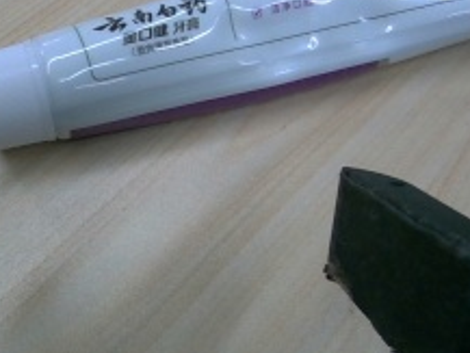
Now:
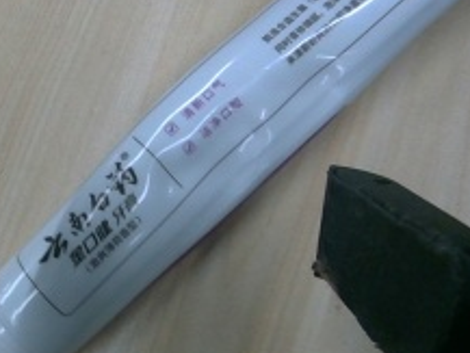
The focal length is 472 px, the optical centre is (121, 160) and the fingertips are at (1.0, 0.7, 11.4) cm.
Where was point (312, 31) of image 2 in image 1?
out of view
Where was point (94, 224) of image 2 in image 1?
[155, 22]
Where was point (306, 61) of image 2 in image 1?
[375, 2]
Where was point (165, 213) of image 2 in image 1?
[215, 49]
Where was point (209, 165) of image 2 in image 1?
[264, 37]
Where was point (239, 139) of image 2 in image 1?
[296, 32]
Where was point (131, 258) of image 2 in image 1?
[172, 66]
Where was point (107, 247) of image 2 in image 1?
[157, 45]
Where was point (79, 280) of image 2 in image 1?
[122, 57]
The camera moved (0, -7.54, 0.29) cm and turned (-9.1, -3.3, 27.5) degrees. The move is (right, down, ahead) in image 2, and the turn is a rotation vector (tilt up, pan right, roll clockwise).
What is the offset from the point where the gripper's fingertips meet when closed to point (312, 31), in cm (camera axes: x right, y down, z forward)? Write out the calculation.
Match in image 1: out of view, so can't triangulate
Estimated depth ≈ 12.5 cm
Right of the camera = (x - centre x) · depth / focal length = (312 - 121) · 12.5 / 472 = 5.1 cm
Down from the camera = (y - centre y) · depth / focal length = (31 - 160) · 12.5 / 472 = -3.4 cm
From the fingertips = (right, down, depth) - fingertips = (5.1, -3.4, 12.5) - (1.0, 0.7, 11.4) = (4.1, -4.1, 1.1) cm
Would closing now pinch that exact spot? no
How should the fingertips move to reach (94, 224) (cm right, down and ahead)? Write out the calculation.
Match in image 1: (155, 22)
Lens distortion: small
With the camera's turn undone = (155, 22) rotated by (9.1, 3.3, -27.5) degrees = (94, -68)
Parallax in y = -68 - 224 = -292 px
Pixels from centre = -68 - 160 = -228 px
Depth = (focal length · move down - pixels from centre · move ahead) / parallax = (472 · (-7.54) - (-228) · 0.29) / (-292) = (-3558.88 - (-66.12)) / (-292) = -3492.76 / (-292) = 12.0 cm
Right of the camera = (x - centre x) · depth / focal length = (94 - 121) · 12.0 / 472 = -0.7 cm
Down from the camera = (y - centre y) · depth / focal length = (224 - 160) · 12.0 / 472 = 1.6 cm
From the fingertips = (right, down, depth) - fingertips = (-0.7, 1.6, 12.0) - (1.0, 0.7, 11.4) = (-1.7, 0.9, 0.6) cm
Would closing now pinch that exact spot? maybe
